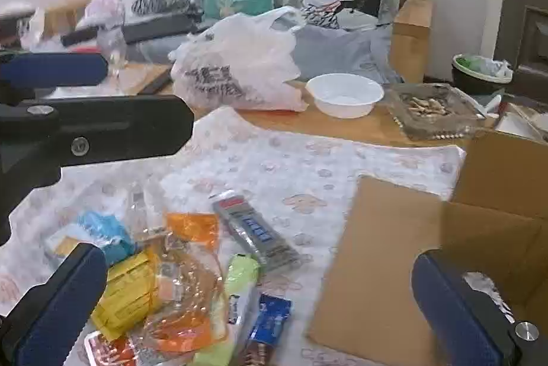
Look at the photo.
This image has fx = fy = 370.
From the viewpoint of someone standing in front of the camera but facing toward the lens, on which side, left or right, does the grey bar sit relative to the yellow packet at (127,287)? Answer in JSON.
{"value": "left"}
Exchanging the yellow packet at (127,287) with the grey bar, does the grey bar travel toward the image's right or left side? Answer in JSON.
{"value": "left"}
